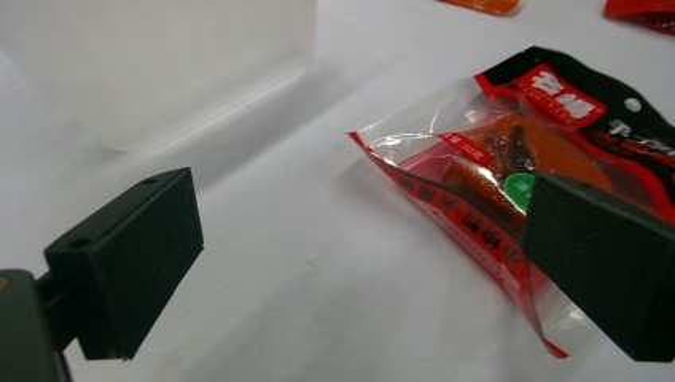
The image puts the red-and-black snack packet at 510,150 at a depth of 14.0 centimeters.
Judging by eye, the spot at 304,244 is 14.6 centimeters from the camera.
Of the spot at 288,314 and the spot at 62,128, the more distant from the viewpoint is the spot at 62,128.
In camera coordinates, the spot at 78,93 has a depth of 13.7 centimeters.
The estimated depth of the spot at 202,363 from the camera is 12.2 centimeters.
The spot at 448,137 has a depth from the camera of 14.7 centimeters.
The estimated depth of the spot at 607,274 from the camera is 6.9 centimeters.
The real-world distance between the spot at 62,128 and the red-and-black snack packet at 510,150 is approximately 22.6 centimeters.
